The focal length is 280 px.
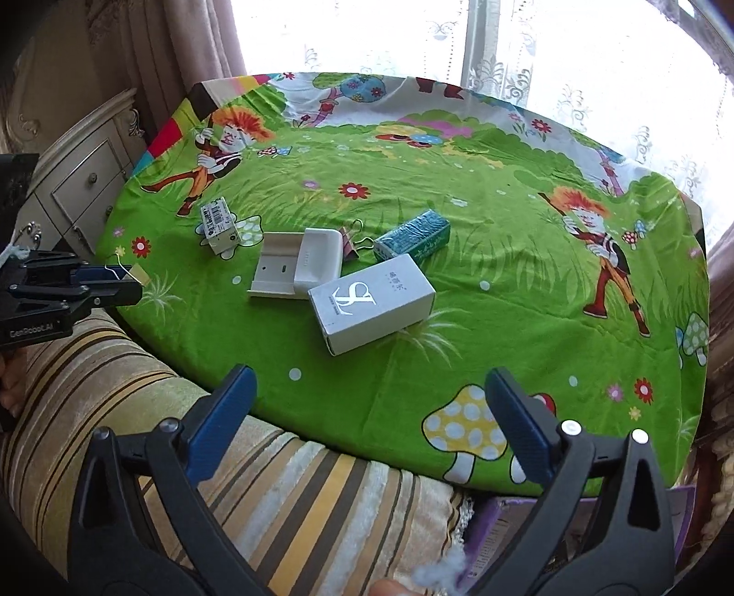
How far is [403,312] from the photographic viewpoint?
7.84 inches

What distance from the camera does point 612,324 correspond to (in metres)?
0.21

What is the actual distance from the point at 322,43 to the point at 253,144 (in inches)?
14.78

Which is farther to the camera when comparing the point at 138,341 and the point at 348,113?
the point at 348,113

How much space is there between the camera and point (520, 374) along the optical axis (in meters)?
0.19

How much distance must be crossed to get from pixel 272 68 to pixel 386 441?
838 mm

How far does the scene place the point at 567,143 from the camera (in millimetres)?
415

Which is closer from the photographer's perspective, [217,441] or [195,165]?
[217,441]

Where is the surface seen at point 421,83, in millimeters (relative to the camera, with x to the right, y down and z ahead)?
(104, -425, 478)

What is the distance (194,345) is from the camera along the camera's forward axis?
0.687 feet

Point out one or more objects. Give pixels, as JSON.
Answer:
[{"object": "purple box", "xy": [514, 522]}, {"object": "pale drawer cabinet", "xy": [83, 193]}]

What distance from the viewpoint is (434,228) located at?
0.25 m

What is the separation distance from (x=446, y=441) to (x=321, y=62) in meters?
0.80

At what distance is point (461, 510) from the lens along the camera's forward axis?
0.459 feet

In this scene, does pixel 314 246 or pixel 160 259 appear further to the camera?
pixel 160 259

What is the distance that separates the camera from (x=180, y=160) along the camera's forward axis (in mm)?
354

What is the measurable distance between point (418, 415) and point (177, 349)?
21.3cm

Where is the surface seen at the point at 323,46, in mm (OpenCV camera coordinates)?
(-122, -601, 518)
